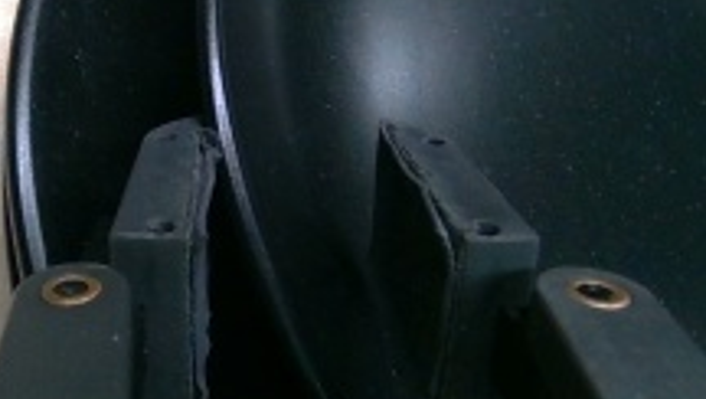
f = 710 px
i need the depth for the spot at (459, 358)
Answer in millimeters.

80 millimeters

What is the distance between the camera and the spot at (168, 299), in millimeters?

72 millimeters

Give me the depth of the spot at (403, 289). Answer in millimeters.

91 millimeters

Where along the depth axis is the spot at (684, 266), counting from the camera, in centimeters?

17.6 centimeters

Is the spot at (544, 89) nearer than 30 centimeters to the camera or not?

yes

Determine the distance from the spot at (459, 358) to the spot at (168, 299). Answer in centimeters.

3.2 centimeters

